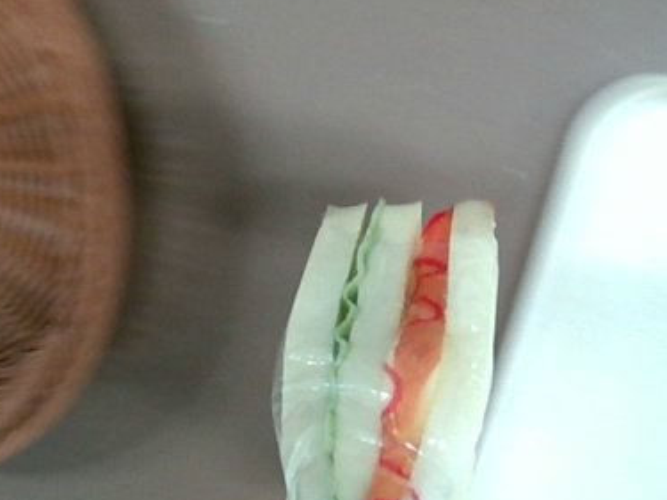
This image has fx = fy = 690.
The sandwich @ column 388, row 419 — depth?
[A] 0.28 metres
[B] 0.60 metres
[C] 0.13 metres
[C]
the depth at the spot at pixel column 370, row 344?
[A] 0.07 metres
[B] 0.14 metres
[C] 0.04 metres
[B]
At what distance from the camera does the spot at pixel column 239, row 282 appear?
[A] 0.34 metres
[B] 0.18 metres
[A]
Please identify which of the spot at pixel column 16, row 326 and the spot at pixel column 621, row 442 is nearest the camera.
[A] the spot at pixel column 16, row 326
[B] the spot at pixel column 621, row 442
[B]
